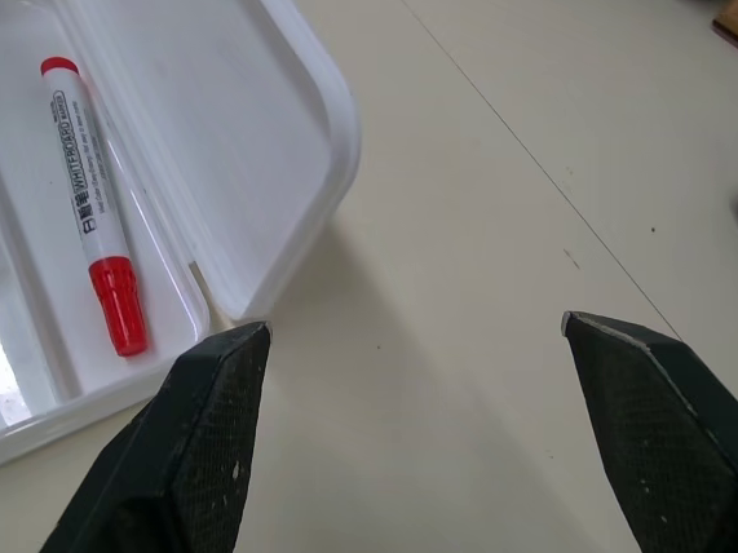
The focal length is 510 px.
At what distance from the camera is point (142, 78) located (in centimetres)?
19.6

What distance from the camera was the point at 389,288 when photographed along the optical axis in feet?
0.686

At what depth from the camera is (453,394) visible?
0.196m

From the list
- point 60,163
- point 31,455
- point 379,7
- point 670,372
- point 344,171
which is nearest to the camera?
point 670,372

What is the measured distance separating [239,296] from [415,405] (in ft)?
0.253

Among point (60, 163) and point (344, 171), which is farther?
point (60, 163)

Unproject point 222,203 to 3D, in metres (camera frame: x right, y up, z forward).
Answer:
(-0.048, 0.024, 0.166)

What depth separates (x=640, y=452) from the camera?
0.246ft

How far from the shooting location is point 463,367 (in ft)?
0.664

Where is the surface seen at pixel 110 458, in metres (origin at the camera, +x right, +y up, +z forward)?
(-0.031, -0.022, 0.061)

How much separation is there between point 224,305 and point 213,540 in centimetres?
10.3

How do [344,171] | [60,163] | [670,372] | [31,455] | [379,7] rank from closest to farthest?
[670,372], [344,171], [31,455], [60,163], [379,7]

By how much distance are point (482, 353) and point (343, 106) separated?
0.133 meters

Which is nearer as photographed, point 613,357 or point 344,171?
point 613,357

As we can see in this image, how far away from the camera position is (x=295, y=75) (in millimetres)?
118

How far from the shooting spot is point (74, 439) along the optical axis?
0.504 feet

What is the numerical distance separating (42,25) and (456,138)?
197 mm

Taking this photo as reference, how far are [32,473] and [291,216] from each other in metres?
0.110

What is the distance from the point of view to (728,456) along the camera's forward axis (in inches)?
2.31

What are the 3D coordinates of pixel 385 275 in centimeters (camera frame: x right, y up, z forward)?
(0.7, 0.0, 21.2)

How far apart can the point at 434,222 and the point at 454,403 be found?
8.2 cm

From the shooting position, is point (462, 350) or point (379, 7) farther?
point (379, 7)

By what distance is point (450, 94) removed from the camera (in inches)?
10.95
